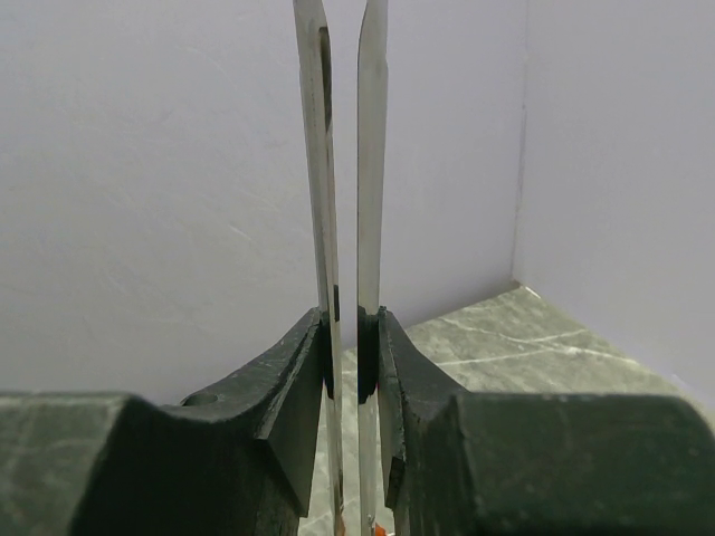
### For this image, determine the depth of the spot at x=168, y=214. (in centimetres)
43.2 centimetres

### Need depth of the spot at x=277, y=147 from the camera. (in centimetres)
44.7 centimetres

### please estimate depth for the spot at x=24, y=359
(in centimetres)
43.3 centimetres

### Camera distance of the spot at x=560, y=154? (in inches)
20.2 inches

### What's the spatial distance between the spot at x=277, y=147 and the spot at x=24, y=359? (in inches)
13.0 inches

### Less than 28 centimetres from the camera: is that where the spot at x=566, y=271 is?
no

